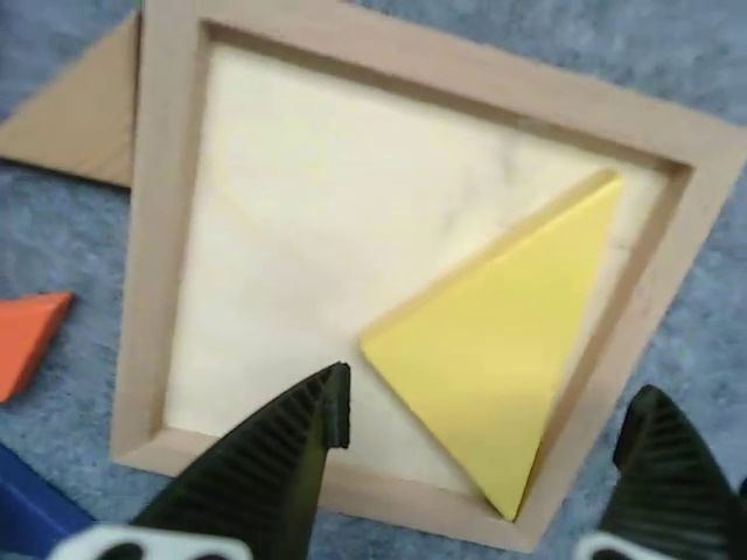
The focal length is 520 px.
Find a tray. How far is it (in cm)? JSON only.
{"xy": [163, 233], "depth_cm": 11.8}
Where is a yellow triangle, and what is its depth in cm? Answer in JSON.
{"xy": [502, 350], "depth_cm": 12.4}
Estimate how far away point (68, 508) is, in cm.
15.3
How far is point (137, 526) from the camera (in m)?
0.073
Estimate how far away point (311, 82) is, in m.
0.109
